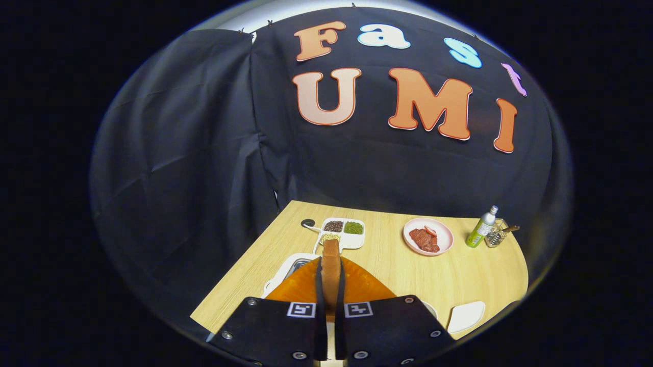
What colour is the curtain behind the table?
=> Black
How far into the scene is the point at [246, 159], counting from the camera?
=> 78.5 centimeters.
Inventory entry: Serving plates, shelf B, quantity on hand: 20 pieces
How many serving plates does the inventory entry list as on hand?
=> The entry lists 20 pieces on hand.
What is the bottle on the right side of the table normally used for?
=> Holding liquid
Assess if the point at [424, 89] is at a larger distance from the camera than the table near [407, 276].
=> Yep.
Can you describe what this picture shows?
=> A gripper's view of a light wooden table with a plate of food, a bottle and a divided tray, in front of a dark curtain with large decorative letters.
